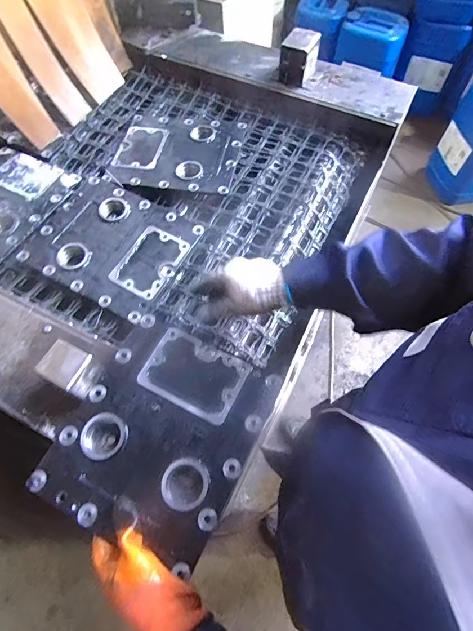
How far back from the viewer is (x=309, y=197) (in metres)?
0.71

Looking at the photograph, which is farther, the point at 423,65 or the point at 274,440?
the point at 423,65

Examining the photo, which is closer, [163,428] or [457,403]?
[457,403]

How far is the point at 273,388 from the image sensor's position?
47.3 cm

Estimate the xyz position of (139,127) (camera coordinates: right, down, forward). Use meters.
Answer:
(-0.204, -0.397, 0.776)

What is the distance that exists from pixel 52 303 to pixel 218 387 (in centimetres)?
33.6

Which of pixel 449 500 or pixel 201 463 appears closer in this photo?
pixel 449 500

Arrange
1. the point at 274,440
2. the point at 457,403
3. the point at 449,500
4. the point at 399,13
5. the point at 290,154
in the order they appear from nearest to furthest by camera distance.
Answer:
the point at 449,500
the point at 457,403
the point at 290,154
the point at 274,440
the point at 399,13

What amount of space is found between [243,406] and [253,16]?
3.399 ft

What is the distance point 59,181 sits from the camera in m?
0.70

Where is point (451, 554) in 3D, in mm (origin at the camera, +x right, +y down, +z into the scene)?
(91, 101, 156)

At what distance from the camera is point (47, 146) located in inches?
29.61

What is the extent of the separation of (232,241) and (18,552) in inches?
51.32

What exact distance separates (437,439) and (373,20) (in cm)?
189.4

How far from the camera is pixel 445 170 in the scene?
1535mm

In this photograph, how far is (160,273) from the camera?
0.62 metres

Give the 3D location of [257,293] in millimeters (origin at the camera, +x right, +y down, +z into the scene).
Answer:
(24, -26, 424)

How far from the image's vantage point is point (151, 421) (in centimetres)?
45.3

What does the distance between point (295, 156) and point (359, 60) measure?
1.27 metres

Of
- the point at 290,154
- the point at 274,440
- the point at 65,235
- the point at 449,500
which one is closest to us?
the point at 449,500

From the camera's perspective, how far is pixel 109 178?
700 mm

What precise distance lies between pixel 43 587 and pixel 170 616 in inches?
45.98

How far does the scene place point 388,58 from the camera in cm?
156.8
